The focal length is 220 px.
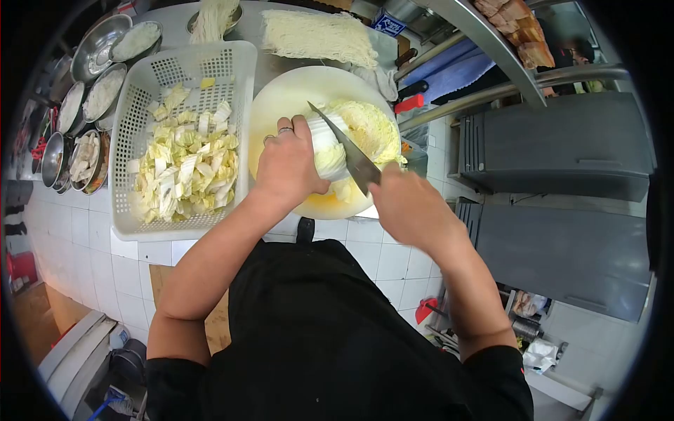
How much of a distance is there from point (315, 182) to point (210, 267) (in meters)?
0.191

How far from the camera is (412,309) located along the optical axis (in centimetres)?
167.4

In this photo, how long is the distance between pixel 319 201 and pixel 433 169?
1.473m

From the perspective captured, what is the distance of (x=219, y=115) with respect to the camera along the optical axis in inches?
16.61

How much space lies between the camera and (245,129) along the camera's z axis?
0.362m

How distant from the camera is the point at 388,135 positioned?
0.400 metres

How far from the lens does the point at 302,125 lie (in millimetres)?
299

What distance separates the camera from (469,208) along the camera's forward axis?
1359 millimetres

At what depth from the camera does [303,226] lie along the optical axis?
1.298 m

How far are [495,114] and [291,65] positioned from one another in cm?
153.8

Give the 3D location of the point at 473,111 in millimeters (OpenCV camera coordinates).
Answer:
(1158, -919, 1330)

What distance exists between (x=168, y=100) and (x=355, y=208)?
55.8 centimetres

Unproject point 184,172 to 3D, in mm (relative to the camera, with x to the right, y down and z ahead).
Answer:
(-300, -101, 351)

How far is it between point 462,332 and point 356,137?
1.268ft

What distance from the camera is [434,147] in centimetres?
159.4

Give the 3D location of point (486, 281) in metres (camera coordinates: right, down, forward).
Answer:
(0.192, 0.074, 0.213)

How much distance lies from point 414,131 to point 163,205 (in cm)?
104.2

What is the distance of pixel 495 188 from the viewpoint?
1526mm
